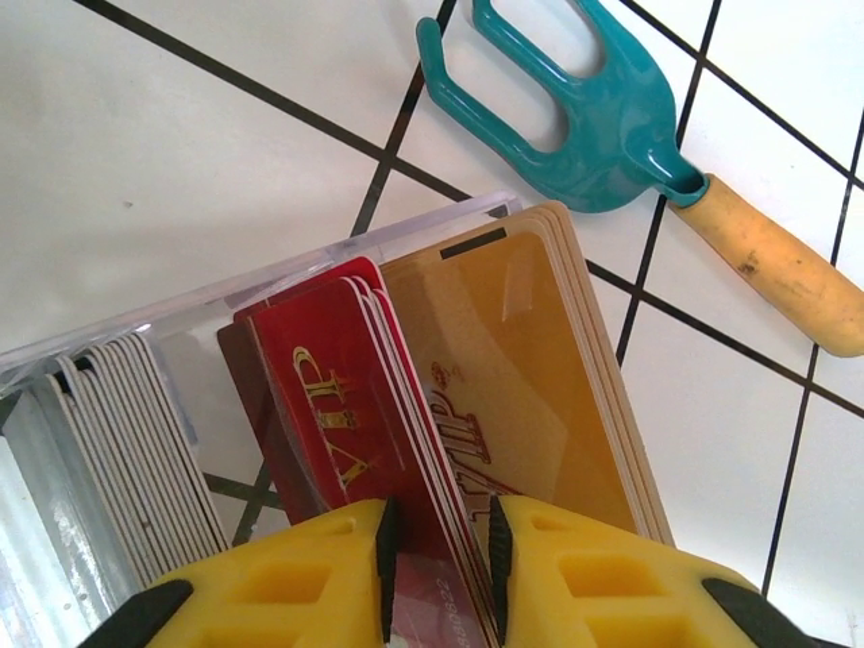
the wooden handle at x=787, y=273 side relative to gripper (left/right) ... right
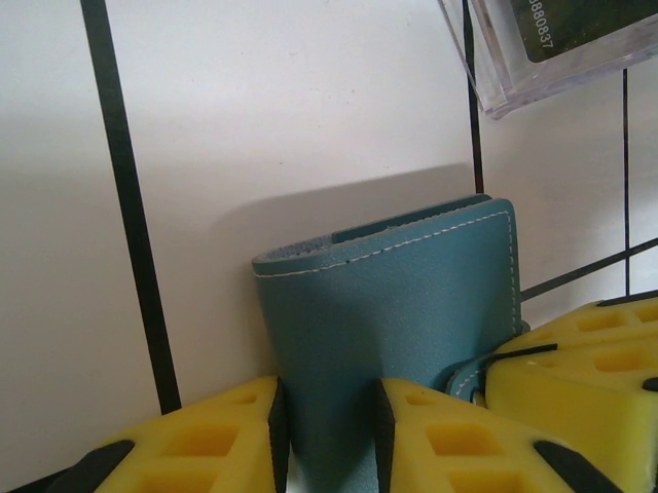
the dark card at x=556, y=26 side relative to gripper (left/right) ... right
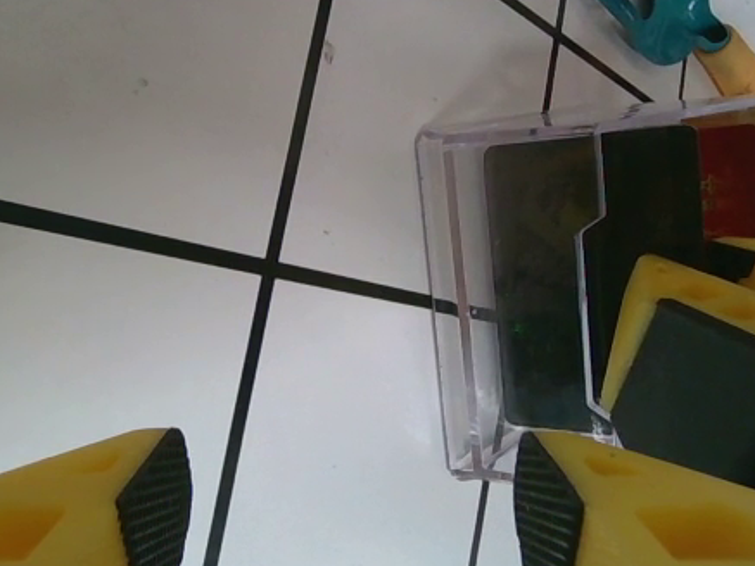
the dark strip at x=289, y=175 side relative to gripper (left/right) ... left
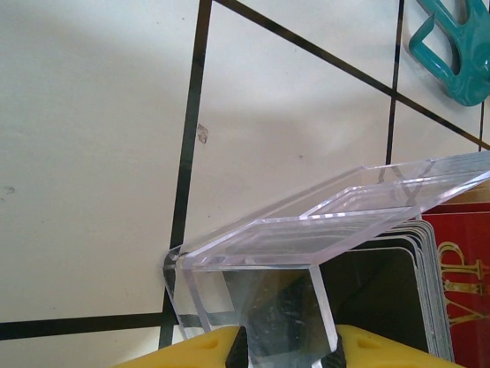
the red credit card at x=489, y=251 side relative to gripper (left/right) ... right
